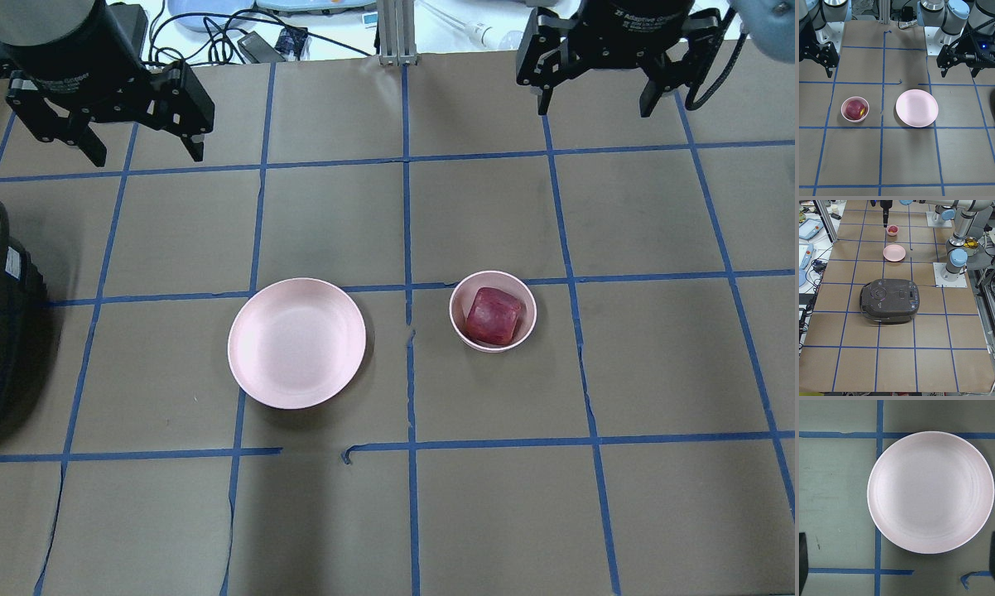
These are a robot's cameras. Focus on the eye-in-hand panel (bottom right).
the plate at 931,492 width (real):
0.20 m.
